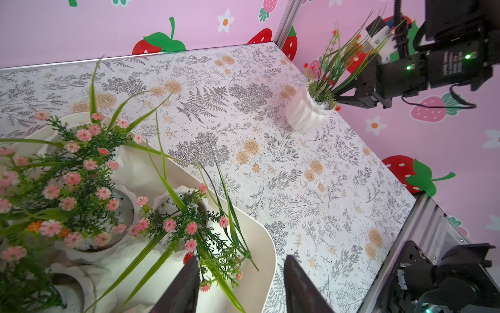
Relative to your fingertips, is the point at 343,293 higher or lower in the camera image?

lower

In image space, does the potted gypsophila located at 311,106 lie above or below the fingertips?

above

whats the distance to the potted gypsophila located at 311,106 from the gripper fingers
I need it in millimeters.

365

